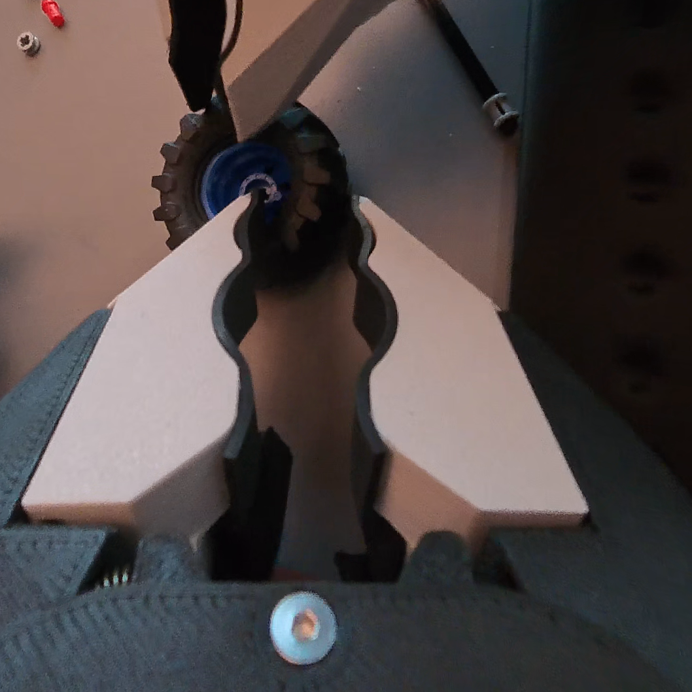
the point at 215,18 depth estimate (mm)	112
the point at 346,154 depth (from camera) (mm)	155
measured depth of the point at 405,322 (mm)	93
